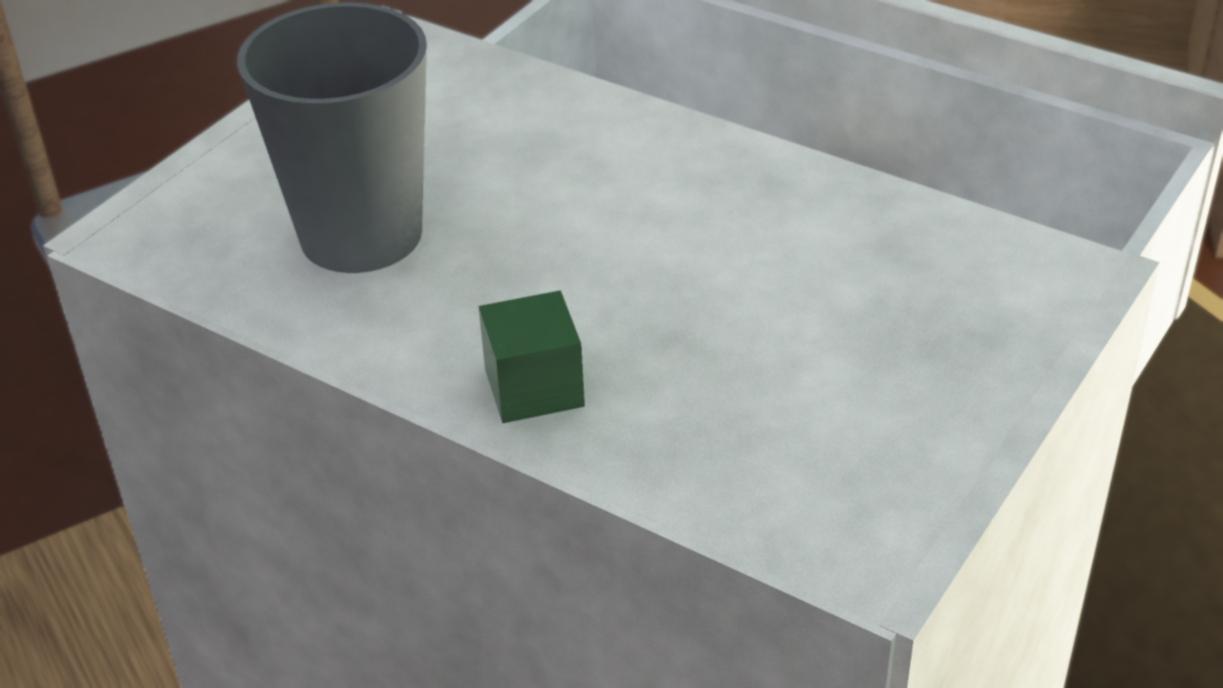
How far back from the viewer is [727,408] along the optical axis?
64.2 cm

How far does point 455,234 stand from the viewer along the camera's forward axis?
726 millimetres

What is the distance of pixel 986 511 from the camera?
598 millimetres

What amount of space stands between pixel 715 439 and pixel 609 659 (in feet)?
0.325

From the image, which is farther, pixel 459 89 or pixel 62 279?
pixel 459 89

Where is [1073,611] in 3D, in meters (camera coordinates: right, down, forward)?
(0.219, 0.126, 0.821)

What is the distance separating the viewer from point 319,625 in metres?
0.782

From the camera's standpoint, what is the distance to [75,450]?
7.893 ft

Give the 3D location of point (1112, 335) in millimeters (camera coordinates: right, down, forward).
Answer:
(192, -3, 666)

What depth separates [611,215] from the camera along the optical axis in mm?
733

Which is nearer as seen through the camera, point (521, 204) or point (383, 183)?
point (383, 183)

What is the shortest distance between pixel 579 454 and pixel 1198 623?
3.652ft

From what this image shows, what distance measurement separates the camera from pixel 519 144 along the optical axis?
0.774m

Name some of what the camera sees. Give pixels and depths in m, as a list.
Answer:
- cup [343,141]: 0.656 m

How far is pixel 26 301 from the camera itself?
2655 mm

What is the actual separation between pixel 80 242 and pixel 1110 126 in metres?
0.485

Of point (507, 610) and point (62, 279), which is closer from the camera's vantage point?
point (507, 610)

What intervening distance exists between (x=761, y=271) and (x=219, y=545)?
28.3 centimetres
